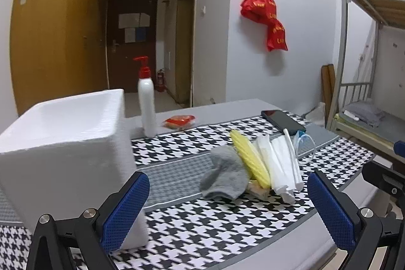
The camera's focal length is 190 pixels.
the grey sock seen at (224, 173) broader than 3 cm
Options: Yes | No
-> Yes
what is distance of the grey sock seen at (224, 173) to the camera
Options: 55 cm | 29 cm
-> 29 cm
